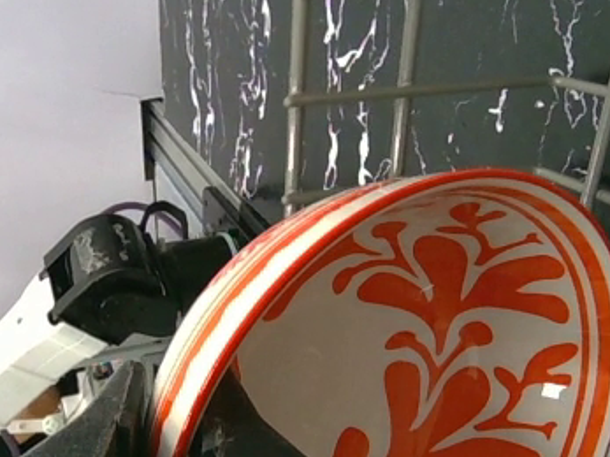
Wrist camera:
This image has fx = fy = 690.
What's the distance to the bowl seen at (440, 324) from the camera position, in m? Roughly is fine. approx. 0.17 metres
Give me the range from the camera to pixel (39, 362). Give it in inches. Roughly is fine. approx. 19 inches
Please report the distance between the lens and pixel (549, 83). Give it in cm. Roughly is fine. approx. 24 centimetres
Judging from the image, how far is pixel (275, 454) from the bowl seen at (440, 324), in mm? approx. 89 millimetres
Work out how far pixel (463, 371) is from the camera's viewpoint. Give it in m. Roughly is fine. approx. 0.17 metres
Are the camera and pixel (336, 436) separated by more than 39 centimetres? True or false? false
